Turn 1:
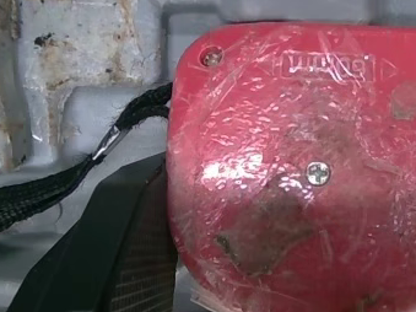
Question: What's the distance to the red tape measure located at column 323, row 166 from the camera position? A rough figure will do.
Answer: 84 mm.

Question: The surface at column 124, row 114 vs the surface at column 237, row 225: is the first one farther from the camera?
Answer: Yes.

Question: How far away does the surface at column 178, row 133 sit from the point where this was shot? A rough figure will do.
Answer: 91 mm.

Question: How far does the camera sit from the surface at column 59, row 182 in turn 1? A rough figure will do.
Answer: 113 mm.

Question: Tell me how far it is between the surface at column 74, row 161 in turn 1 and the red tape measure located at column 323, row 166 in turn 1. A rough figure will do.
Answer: 58 mm.

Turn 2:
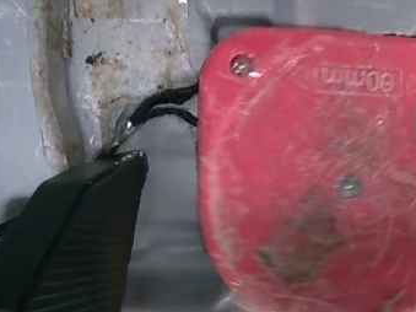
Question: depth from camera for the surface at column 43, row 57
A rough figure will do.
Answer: 106 mm.

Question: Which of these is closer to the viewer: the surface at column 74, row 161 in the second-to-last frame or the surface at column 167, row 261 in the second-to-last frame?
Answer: The surface at column 167, row 261 in the second-to-last frame.

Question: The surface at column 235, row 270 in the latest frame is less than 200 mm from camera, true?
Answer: Yes.

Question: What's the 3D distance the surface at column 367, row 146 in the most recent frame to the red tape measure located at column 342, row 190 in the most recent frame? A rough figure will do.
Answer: 9 mm.

